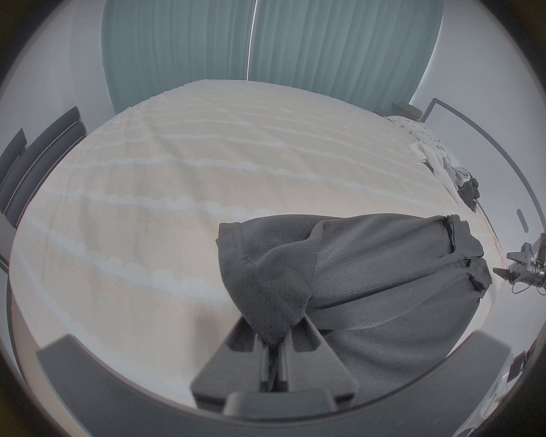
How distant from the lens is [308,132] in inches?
11.71

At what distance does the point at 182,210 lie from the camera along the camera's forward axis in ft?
0.441

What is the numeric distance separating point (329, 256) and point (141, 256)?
0.164 m

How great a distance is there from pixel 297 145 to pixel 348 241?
0.196 meters

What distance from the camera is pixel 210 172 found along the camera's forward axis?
0.172 meters

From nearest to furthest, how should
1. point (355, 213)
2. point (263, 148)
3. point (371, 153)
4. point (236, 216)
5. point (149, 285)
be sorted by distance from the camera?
1. point (149, 285)
2. point (236, 216)
3. point (355, 213)
4. point (263, 148)
5. point (371, 153)

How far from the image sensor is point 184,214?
0.435 ft

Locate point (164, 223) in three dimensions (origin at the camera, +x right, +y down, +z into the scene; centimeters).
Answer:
(-10.4, 0.4, 12.3)

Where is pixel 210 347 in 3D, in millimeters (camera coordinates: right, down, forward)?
(-42, 87, 76)

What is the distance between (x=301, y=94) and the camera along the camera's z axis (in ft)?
2.209

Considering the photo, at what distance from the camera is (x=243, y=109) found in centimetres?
33.2

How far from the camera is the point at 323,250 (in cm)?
12.2

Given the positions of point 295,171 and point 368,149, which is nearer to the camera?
point 295,171

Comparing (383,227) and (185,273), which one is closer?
(185,273)

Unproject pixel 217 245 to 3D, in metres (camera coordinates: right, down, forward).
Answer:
(-0.046, 0.022, 0.119)

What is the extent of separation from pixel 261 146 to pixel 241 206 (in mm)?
127

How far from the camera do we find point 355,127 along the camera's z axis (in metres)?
0.430

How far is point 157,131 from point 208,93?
1.301 ft

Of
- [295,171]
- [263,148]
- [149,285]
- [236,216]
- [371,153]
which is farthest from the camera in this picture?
[371,153]

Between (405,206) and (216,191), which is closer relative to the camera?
(216,191)

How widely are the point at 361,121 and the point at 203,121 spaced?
657mm

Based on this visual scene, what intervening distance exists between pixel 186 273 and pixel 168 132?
0.912 ft

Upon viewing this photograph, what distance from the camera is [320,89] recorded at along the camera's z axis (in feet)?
3.458
